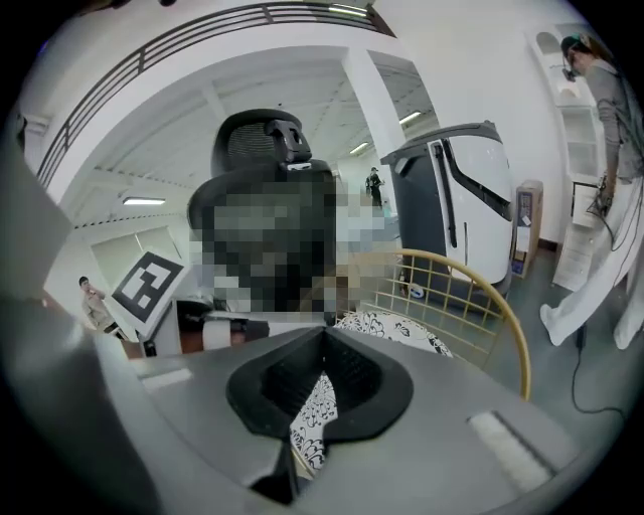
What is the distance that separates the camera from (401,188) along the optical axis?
0.770 metres

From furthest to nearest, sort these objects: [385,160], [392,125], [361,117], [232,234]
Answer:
[361,117] → [392,125] → [385,160] → [232,234]

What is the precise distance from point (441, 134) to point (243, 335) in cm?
92.7

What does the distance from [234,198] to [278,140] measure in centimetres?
17.6

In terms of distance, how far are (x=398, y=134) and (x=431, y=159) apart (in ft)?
2.758

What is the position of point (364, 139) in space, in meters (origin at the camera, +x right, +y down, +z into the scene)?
(1.334, -3.823, 4.243)

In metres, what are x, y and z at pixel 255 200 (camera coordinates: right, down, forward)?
(-0.143, -0.112, 0.290)

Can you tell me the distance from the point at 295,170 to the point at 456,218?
2.455ft

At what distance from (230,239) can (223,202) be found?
73 millimetres

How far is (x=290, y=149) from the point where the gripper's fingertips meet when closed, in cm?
34.7

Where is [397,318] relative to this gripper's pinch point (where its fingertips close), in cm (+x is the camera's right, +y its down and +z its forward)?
(15.8, 7.7, 17.5)

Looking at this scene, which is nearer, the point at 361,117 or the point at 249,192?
the point at 249,192

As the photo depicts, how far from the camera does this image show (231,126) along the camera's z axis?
9.33 inches

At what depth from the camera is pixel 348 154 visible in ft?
16.003

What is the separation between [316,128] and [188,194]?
3.746 metres

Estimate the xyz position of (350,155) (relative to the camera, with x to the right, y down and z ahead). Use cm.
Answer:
(94.8, -358.9, 488.4)

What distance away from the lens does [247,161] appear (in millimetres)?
277

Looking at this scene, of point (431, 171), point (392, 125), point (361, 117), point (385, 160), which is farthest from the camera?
point (361, 117)

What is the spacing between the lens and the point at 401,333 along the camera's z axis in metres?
0.270

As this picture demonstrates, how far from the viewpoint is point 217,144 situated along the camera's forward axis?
0.801 feet

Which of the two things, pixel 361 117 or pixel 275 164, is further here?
pixel 361 117

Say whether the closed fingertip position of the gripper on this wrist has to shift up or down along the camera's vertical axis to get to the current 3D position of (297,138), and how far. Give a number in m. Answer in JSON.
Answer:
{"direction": "up", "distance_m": 0.327}

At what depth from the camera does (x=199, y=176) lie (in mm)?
2712

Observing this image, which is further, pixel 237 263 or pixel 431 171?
pixel 431 171

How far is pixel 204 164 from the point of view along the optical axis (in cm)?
237.6

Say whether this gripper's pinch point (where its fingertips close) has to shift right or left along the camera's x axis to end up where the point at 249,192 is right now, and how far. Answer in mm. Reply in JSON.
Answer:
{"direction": "left", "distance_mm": 144}

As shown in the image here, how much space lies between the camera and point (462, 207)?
0.547 m
